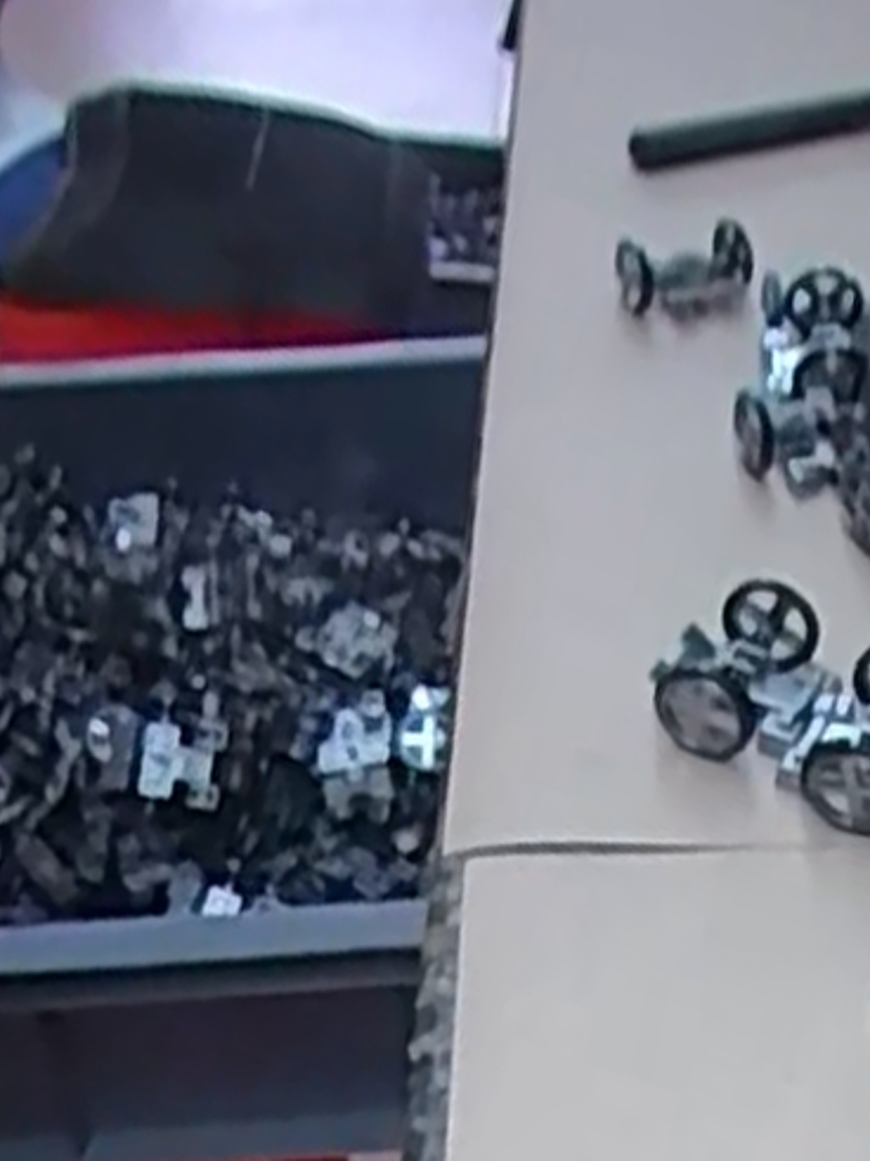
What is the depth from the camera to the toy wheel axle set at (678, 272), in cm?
69.4
